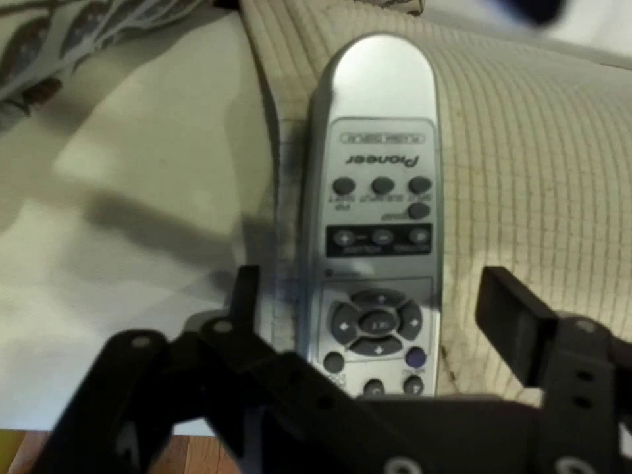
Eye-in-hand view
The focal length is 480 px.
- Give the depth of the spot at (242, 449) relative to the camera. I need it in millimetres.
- about 104mm
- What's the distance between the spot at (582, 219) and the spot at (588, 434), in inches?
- about 5.8in
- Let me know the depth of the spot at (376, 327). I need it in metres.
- about 0.163m
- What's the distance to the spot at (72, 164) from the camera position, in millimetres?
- about 154mm
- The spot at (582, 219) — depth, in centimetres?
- about 20.7cm
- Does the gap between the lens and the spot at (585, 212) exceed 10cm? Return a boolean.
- true
